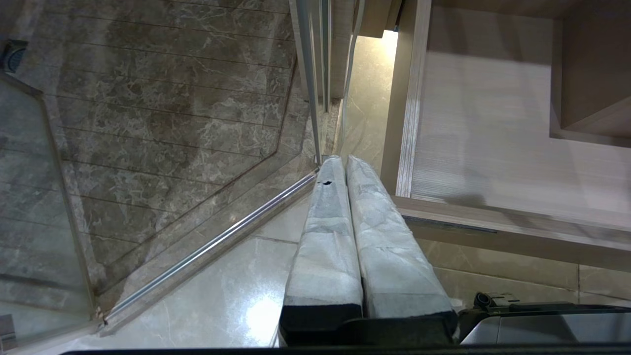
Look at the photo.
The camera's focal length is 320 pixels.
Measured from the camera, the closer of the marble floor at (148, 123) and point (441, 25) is point (441, 25).
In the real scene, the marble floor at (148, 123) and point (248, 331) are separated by 53.1 cm, point to point.
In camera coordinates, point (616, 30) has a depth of 41.7 cm.
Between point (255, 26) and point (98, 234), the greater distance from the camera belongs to point (255, 26).
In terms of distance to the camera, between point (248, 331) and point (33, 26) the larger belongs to point (33, 26).
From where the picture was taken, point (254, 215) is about 69.5 cm away.
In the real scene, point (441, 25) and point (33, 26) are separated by 100.6 cm, point to point.
